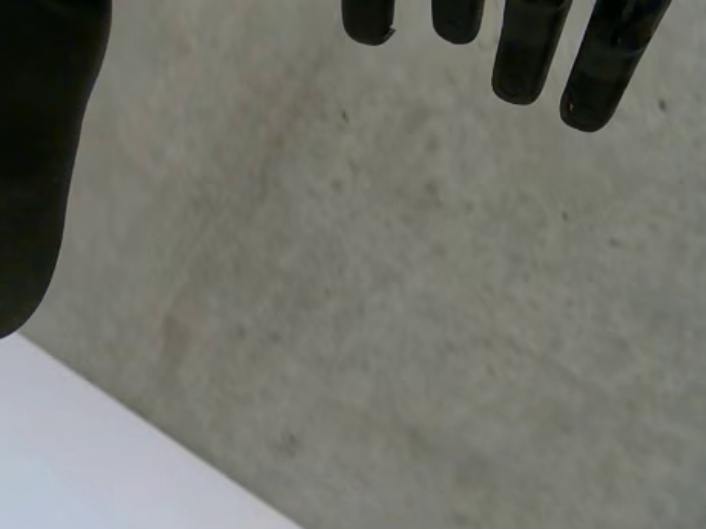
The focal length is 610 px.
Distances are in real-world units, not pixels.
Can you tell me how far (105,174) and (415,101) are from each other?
0.378 metres

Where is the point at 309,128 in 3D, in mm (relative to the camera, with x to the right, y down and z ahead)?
(-50, -155, 683)

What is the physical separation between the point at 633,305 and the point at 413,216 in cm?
24.5

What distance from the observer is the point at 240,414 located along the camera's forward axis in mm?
697

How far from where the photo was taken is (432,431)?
0.664 m

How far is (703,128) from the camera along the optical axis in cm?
61.7

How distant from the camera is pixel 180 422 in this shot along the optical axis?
708 mm

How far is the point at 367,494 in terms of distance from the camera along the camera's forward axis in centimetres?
67.5

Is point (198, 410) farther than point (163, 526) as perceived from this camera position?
Yes

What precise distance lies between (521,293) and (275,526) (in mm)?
365

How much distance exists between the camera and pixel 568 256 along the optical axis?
2.102ft

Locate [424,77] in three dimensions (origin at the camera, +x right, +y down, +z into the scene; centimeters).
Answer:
(7.8, -20.6, 66.2)

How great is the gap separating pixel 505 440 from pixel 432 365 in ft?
0.362

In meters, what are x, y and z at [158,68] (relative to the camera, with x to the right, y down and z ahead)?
(-0.231, -0.234, 0.709)

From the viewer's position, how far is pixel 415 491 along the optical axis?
2.187 ft

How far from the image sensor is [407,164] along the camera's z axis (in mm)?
666

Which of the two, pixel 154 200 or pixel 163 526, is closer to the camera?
pixel 163 526

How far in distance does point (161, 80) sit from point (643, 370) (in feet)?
2.052

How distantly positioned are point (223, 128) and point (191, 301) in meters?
0.206

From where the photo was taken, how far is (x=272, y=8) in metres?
0.688
